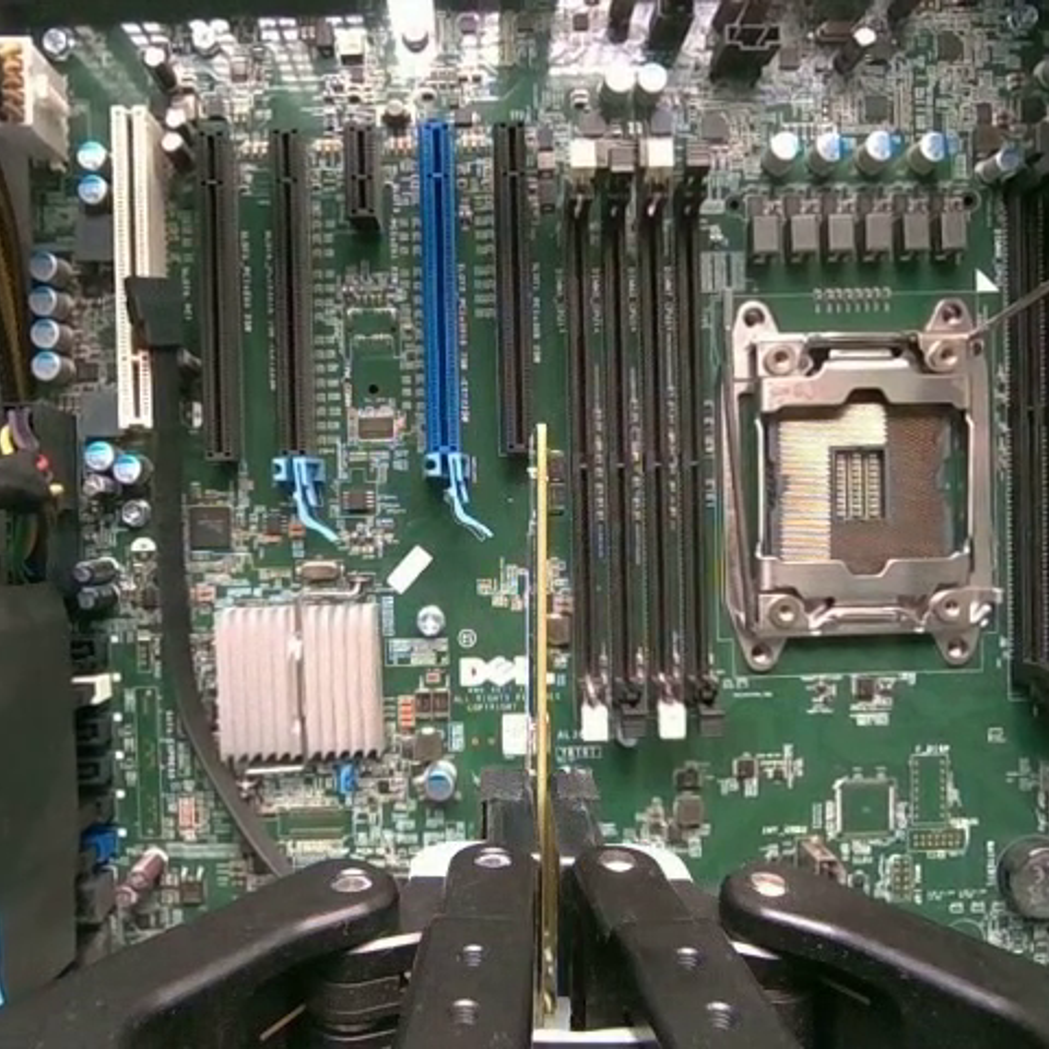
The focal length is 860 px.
Query: In the camera image, the CPU socket is present on which side of the heatsink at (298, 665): right or left?
Result: right
Query: Starting at the CPU socket in the picture, which direction, left or right, leads horizontally to the heatsink?
Result: left
Query: Taking the top-left corner as the origin, which would have the maximum y pixel coordinate, the CPU socket or the heatsink?
Result: the heatsink
Query: If the arm reached for the image centre instead of the motherboard at (711, 241), which way would it be off from the motherboard at (711, 241), left or right?
Result: left
Query: Which way does the motherboard at (711, 241) travel if it's shoved inward, toward the photo's middle, left or right?
Result: left
